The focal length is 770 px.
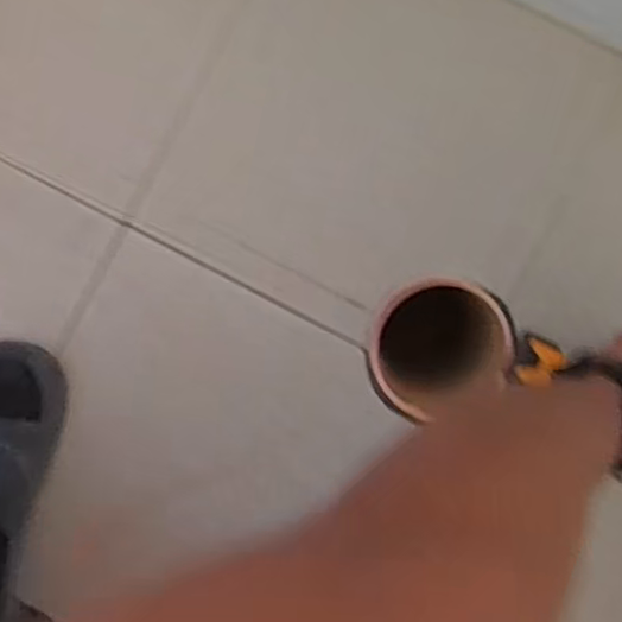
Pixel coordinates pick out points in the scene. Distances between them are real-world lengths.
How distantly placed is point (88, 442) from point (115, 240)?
15.9 centimetres

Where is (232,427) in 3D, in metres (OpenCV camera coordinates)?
(-0.060, 0.090, 0.618)

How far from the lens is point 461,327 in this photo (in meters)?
0.850

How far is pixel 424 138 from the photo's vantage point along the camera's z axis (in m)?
0.606

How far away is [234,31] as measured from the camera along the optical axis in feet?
2.001

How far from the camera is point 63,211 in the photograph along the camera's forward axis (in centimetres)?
62.9

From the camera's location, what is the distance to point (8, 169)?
639 millimetres

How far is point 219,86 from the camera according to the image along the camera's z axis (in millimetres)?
617

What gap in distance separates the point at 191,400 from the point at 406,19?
0.350 m

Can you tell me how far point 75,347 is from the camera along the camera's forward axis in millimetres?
626

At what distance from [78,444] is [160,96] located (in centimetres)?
28.0

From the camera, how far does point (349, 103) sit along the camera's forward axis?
615 millimetres

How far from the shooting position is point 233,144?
623mm

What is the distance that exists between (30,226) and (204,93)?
0.177 metres

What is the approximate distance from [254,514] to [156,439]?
98mm

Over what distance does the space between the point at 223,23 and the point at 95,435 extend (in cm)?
34.1

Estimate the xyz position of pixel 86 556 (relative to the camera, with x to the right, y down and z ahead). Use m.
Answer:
(-0.168, 0.184, 0.608)

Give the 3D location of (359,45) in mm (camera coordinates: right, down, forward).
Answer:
(40, -216, 608)
